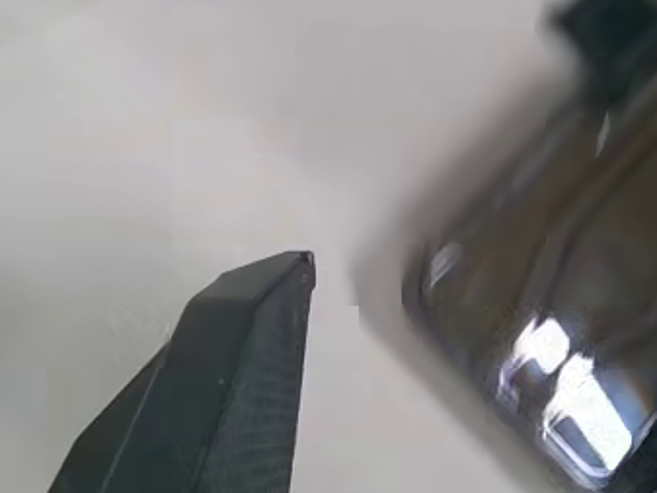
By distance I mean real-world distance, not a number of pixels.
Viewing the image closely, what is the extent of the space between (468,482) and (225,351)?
0.382 ft

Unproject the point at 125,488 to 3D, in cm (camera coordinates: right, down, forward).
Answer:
(-1.6, 1.9, 6.4)

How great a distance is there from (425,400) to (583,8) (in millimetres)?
112

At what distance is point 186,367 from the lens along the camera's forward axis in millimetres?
74

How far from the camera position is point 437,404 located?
0.176m

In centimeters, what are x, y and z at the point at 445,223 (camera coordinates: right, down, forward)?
(2.8, -0.6, 18.1)

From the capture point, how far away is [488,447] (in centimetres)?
17.8

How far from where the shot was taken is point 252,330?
0.255ft

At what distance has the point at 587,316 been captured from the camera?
17.9 cm

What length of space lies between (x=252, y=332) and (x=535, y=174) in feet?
0.394

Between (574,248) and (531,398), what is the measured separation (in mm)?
37

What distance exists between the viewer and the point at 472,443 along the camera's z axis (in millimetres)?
177

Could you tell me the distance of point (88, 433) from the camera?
7.0 centimetres

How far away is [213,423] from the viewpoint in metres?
0.068

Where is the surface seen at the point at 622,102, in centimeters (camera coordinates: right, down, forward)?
(7.5, -3.7, 18.8)

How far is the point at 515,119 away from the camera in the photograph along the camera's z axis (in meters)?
0.191
